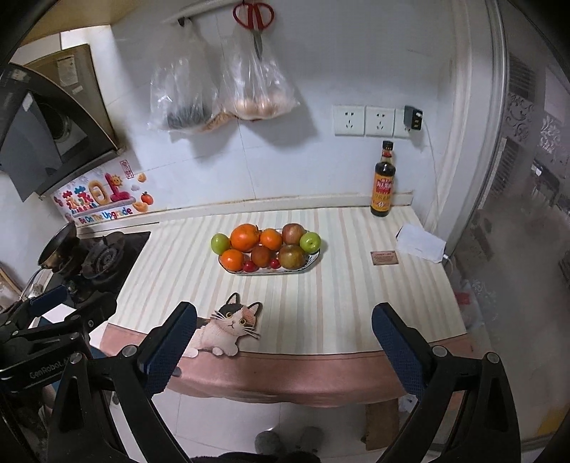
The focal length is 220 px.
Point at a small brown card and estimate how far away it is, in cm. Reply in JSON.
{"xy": [381, 258], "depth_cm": 54.6}
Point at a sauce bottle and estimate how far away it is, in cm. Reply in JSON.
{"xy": [384, 171], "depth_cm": 55.1}
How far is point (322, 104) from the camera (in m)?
0.489
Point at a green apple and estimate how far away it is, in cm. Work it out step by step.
Pixel: (309, 243)
Opposite edges: (303, 250), (318, 234)
Size in pixels = √((318 − 303)² + (250 − 234)²) = 22 px
Actual size ≈ 5.3 cm
Depth = focal length × actual size ÷ size in pixels = 220 × 5.3 ÷ 22 = 53.0 cm
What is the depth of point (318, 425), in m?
0.795
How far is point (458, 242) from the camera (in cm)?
56.2
